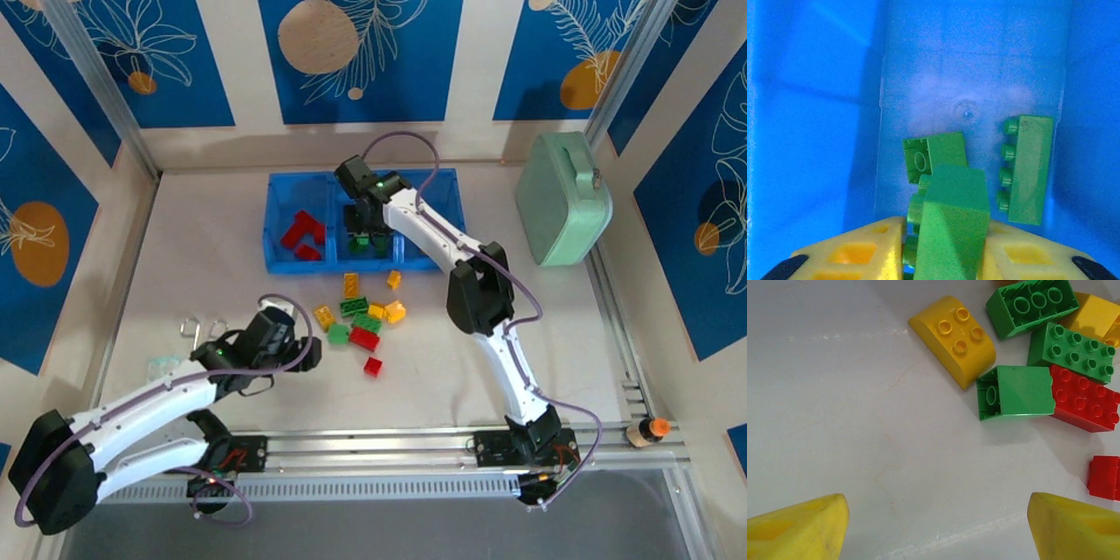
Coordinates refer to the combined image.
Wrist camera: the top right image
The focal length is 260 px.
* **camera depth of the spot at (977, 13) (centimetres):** 17
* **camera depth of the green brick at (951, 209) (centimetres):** 7
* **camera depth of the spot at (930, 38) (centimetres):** 18
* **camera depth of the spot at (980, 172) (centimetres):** 9
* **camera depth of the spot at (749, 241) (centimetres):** 8
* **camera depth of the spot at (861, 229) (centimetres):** 8
